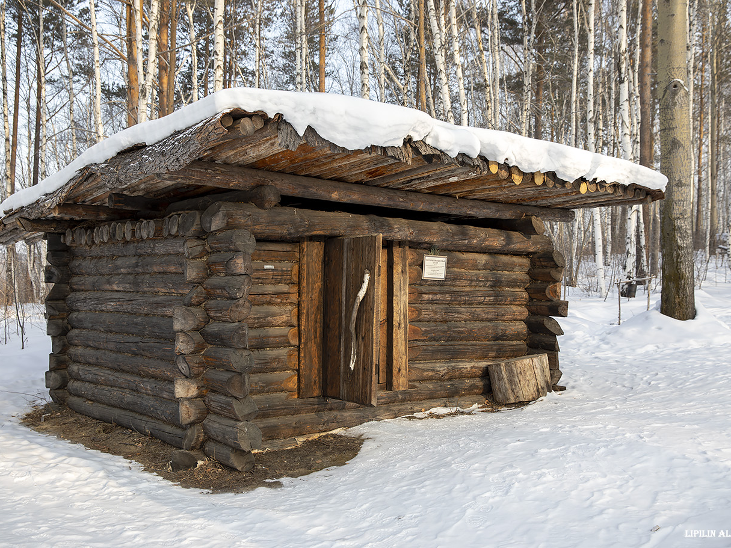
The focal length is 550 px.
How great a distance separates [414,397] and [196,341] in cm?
273

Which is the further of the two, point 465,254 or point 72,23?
point 72,23

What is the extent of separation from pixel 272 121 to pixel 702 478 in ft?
12.3

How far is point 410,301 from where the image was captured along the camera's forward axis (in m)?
6.74

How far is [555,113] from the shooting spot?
71.8 ft

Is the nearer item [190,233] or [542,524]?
[542,524]

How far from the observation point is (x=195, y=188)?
17.7 ft

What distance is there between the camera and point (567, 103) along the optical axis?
75.1 ft

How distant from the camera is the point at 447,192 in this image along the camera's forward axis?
20.1 ft

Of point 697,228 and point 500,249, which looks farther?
point 697,228

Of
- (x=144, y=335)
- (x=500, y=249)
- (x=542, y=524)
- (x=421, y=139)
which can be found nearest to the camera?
(x=542, y=524)

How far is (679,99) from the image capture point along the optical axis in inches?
361

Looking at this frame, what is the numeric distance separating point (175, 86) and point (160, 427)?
1840 cm

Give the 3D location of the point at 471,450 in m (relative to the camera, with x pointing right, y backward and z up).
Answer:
(0.94, -4.89, -1.55)

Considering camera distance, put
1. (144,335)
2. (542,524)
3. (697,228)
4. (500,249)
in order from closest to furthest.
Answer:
(542,524)
(144,335)
(500,249)
(697,228)

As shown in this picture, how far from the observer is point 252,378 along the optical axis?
5577 mm

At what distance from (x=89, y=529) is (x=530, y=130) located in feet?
73.1

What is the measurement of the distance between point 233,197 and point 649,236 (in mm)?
15572

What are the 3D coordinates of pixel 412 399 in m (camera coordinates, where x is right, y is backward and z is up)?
(0.56, -6.62, -1.50)

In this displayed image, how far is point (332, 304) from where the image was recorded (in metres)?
5.87

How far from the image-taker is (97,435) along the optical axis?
6.26 m

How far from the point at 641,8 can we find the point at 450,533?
17346 millimetres

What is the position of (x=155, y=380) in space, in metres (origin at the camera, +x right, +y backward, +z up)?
(-2.26, -6.01, -1.15)
